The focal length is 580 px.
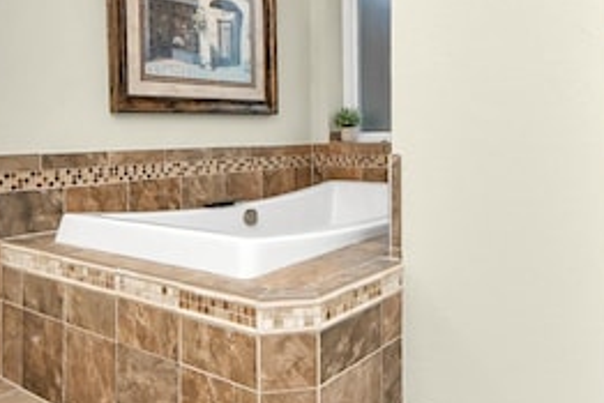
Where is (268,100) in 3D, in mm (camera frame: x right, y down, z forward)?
(-176, -591, 3268)

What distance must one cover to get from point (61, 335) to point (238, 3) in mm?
1864

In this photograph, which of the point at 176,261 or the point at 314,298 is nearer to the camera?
the point at 314,298

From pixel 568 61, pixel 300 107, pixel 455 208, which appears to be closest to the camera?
pixel 568 61

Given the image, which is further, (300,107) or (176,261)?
(300,107)

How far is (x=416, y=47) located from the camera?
166 cm

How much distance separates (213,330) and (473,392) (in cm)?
75

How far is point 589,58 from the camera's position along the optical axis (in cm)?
136

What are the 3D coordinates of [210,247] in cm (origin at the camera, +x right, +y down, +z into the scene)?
(-26, 12, 177)

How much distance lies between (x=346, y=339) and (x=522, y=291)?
0.48m

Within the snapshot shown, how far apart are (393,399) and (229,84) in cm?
188

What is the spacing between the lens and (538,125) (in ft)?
4.81

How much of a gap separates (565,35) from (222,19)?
1.98 m

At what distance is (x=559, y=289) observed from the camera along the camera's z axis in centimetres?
149

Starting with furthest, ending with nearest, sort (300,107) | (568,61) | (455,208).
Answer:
(300,107)
(455,208)
(568,61)

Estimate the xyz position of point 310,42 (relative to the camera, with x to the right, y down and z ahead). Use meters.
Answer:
(0.06, -1.01, 3.55)

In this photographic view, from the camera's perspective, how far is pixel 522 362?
5.17ft

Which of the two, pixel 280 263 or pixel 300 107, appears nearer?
pixel 280 263

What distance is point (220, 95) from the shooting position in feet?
9.83

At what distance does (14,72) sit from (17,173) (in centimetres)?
39

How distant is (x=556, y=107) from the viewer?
1.43 m

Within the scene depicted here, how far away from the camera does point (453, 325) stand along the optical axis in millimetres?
1685

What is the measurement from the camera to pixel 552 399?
60.5 inches
